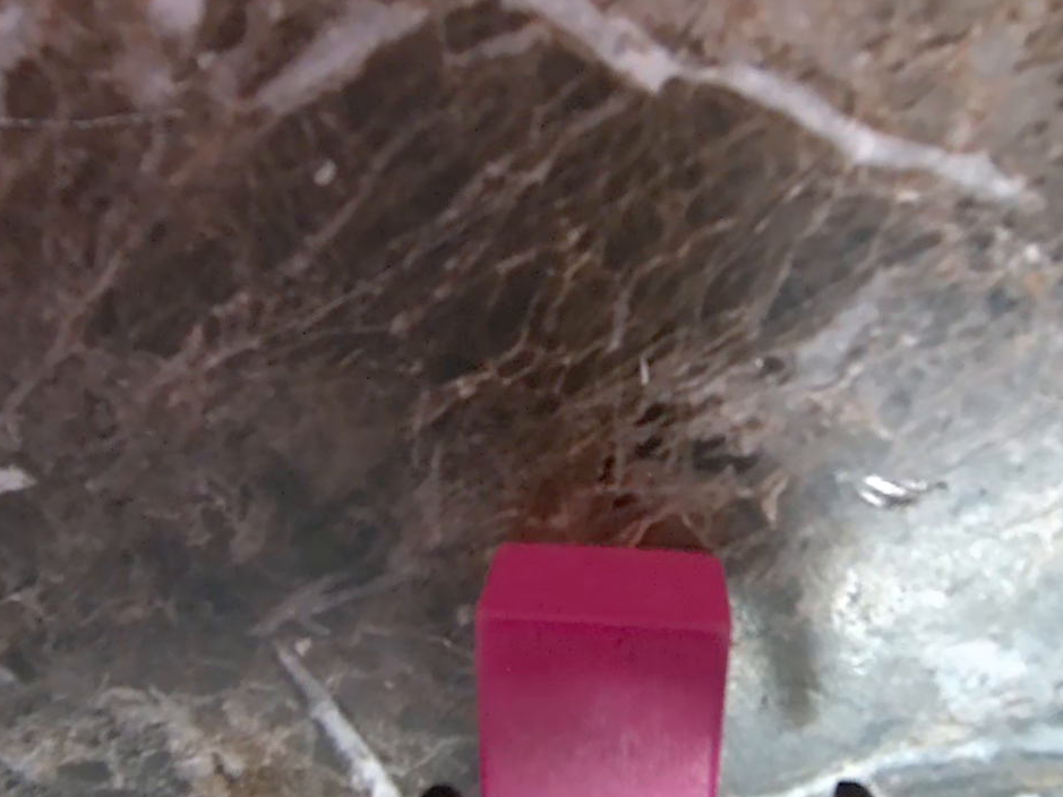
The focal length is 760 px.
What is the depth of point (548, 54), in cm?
8.0
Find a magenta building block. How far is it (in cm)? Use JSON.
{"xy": [600, 627], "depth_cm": 8.5}
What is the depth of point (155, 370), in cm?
9.2
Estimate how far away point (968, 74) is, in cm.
7.9
